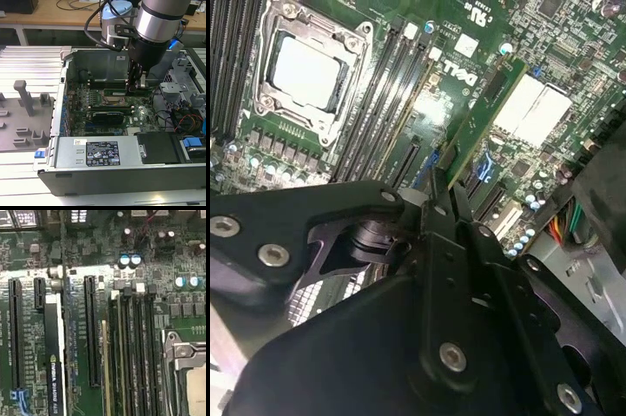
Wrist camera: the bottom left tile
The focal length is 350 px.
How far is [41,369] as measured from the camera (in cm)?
28.2

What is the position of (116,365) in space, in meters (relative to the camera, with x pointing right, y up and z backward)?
(0.011, -0.043, -0.284)

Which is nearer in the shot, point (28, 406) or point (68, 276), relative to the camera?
point (28, 406)

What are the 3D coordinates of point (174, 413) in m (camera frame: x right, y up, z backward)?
(0.058, -0.083, -0.286)

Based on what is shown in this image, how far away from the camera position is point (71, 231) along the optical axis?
30.3 centimetres

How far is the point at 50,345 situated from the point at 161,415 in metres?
0.123

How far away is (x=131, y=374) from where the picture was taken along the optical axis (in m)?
0.288

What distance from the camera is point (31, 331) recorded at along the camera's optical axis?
0.286 m

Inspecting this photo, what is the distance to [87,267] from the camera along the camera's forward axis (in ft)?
0.983

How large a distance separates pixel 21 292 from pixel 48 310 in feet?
0.255

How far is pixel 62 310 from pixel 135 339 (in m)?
0.088

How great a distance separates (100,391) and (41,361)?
0.177ft

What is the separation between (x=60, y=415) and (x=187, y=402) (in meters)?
0.120

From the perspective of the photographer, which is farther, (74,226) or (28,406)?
(74,226)

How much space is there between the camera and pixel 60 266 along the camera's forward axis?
22.7 cm

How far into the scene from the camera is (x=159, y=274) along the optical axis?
302 mm

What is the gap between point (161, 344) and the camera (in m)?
0.293

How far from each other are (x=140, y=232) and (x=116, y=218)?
0.024m

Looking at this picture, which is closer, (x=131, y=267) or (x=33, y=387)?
(x=33, y=387)

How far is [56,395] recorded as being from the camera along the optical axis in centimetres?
21.4

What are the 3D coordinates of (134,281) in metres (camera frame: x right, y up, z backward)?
(0.026, 0.026, -0.299)
